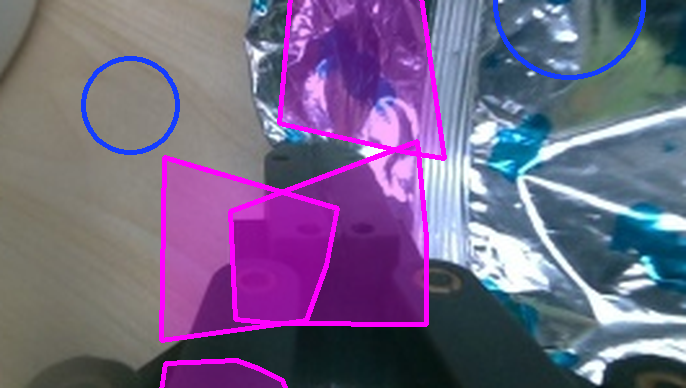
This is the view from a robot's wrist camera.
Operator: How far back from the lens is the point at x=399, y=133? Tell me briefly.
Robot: Estimated at 4.4 inches.
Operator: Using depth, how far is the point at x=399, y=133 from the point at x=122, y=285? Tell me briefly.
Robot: ~2.7 inches
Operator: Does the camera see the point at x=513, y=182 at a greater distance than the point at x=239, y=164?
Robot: No.
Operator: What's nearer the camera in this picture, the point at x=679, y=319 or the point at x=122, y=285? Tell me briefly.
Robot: Looks like the point at x=679, y=319.
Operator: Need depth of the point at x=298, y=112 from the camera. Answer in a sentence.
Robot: That's 4.5 inches.
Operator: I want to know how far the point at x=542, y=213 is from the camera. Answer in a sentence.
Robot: It's roughly 3.9 inches from the lens.
